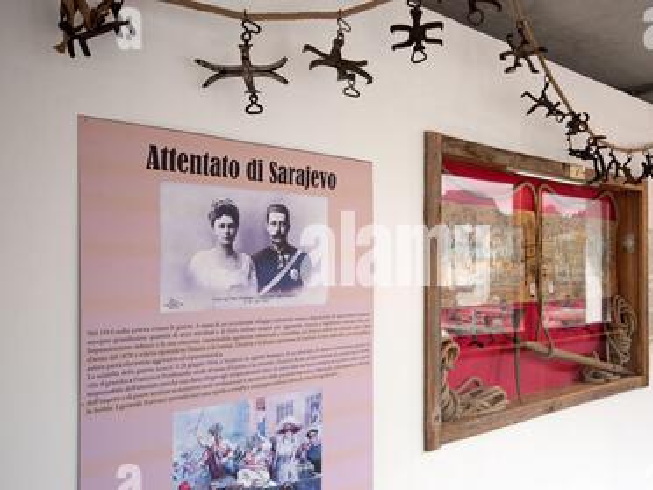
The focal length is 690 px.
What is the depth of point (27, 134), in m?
1.314
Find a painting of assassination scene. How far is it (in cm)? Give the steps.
Pixel: (250, 462)
Edge pixels: (172, 483), (320, 443)
Size in pixels = sqrt((320 - 172)^2 + (483 - 443)^2) = 153 px
Actual size: about 35.2 cm
Distance = focal length * actual size / size in pixels = 690 * 35.2 / 153 = 158.7 cm
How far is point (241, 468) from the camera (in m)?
1.574
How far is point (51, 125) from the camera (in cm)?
133.8
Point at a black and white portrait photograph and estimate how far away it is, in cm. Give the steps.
Pixel: (236, 248)
Edge pixels: (162, 245), (313, 248)
Size in pixels = sqrt((313 - 162)^2 + (248 - 245)^2) = 151 px
Actual size: about 34.1 cm
Distance = focal length * actual size / size in pixels = 690 * 34.1 / 151 = 155.8 cm
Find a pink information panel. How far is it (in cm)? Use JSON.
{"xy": [223, 332], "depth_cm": 154.3}
